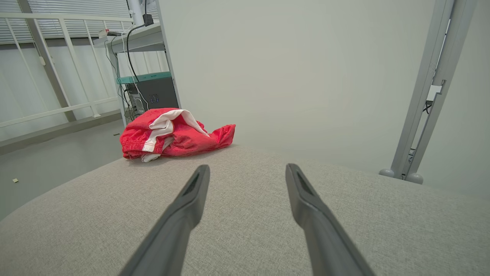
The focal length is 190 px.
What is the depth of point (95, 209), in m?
0.289
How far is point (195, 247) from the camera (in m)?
0.210
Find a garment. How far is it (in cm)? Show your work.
Position in the image: (164, 133)
Edge pixels: (174, 108), (180, 155)
Apparent size = √((180 - 174)² + (155 - 108)²) = 47 px
Real size ≈ 10.3 cm
Depth = focal length · real size / apparent size = 190 · 10.3 / 47 = 41.6 cm
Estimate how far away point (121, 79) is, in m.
1.319
